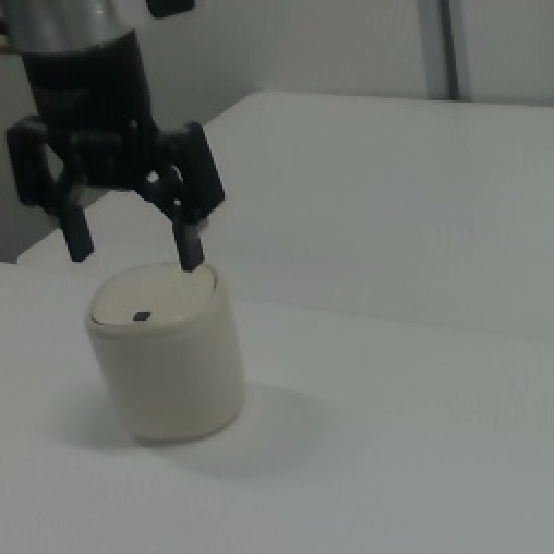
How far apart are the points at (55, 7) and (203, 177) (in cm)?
15.0
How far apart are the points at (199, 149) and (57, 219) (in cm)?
13.4
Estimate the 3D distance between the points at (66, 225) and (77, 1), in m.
0.185
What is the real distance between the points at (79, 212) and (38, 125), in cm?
6.8
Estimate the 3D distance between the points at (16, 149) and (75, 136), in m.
0.052
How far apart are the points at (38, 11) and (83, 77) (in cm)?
4.9
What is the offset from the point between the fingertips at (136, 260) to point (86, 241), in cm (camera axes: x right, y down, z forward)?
-3.9, -1.6, 1.2
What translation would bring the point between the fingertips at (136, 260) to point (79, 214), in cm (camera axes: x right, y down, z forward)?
-4.2, -3.3, 0.2
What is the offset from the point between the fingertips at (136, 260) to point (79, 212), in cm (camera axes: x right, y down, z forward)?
-4.1, -3.5, 0.2
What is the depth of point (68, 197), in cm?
92.7
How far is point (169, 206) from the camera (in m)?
0.906
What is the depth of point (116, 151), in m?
0.892
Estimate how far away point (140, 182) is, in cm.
89.6
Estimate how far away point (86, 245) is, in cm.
97.2
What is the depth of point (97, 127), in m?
0.865
